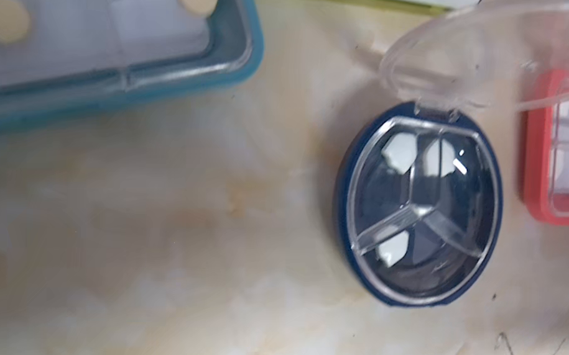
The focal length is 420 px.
### distance from camera to the point at (x=317, y=319) in millimetres? No need to be exact. Answer in JSON.
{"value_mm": 152}

### Depth reading at the point at (x=166, y=92) in millimetres? No need to be exact. Answer in JSON.
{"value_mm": 121}

### quick q: the point at (x=555, y=79) under 100 millimeters from the cam? Answer in JSON.
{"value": false}

### Is the point at (x=29, y=84) less than 200 millimeters out from the lens? Answer in JSON.
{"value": true}

### What is the depth value of the point at (x=564, y=177) in millimetres? No need to be exact. Answer in JSON.
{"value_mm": 185}

### Checking: how far is the point at (x=167, y=291) from my camera right now in millimetres? No need to be exact. Answer in JSON.
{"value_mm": 135}

